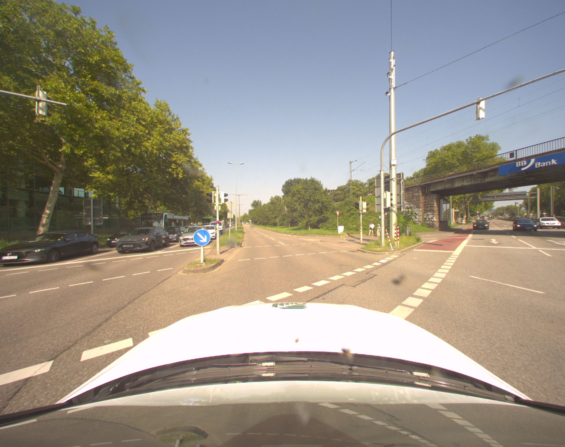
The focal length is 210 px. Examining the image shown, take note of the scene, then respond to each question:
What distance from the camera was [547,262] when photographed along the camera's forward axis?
7.53 m

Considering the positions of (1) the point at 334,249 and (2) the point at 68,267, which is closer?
(2) the point at 68,267

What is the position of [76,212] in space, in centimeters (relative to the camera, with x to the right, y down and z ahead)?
(-4002, -174, 4034)

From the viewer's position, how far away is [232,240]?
14.6m

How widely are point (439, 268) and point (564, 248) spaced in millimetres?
10037

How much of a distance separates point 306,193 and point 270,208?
31.7 meters

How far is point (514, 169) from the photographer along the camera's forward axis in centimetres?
1832

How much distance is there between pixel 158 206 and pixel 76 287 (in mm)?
37910

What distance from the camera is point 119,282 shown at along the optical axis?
19.3ft

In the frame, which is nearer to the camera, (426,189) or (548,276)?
(548,276)

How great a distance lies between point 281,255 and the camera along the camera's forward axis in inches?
403

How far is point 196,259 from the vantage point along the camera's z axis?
375 inches

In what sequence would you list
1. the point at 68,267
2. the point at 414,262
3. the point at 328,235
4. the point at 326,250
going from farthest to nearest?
the point at 328,235
the point at 326,250
the point at 68,267
the point at 414,262

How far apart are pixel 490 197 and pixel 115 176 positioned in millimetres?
75072

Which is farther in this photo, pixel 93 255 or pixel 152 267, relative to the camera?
pixel 93 255

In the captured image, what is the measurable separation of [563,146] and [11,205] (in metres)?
61.0

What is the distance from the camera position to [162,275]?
6647 millimetres

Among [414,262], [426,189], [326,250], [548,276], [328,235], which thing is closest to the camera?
[548,276]

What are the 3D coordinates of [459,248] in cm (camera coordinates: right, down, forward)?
(952, 141, 1165)

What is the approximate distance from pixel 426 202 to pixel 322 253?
951 inches

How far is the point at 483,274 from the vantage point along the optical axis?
239 inches

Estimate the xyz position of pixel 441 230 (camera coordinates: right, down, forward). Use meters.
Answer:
(20.10, 1.05, 27.48)

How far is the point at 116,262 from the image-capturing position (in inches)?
367
